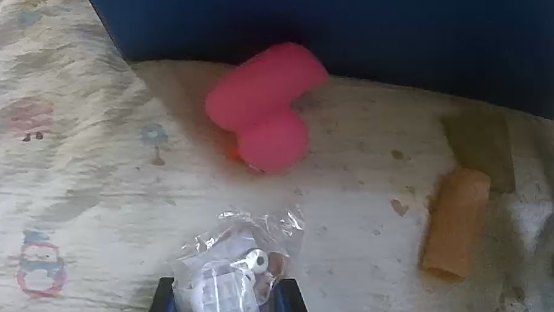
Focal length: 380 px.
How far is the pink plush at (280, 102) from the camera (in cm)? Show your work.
Physical size ~ 4.2 cm
Edge pixels: (237, 137), (324, 68)
Size in pixels = sqrt((324 - 237)**2 + (137 - 68)**2) = 111 px
Depth = focal length * physical size / size in pixels = 380 * 4.2 / 111 = 14.4 cm
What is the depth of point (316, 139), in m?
0.155
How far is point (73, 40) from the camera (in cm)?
15.8
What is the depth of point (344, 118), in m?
0.159
